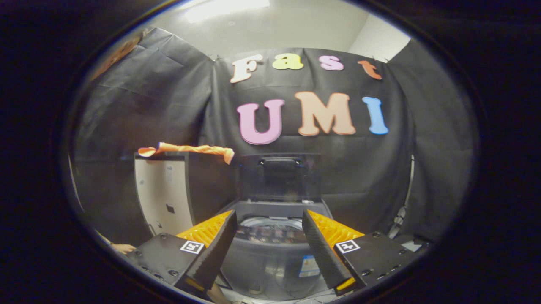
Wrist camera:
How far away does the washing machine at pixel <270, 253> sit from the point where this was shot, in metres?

0.236 m

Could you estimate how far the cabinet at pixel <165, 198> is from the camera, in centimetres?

30.4 cm

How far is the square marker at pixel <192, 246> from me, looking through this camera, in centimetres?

5.7 cm

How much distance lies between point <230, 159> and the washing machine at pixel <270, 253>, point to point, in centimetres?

38.1 cm

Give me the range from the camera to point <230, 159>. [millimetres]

493 mm

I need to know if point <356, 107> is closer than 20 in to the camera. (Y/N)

N

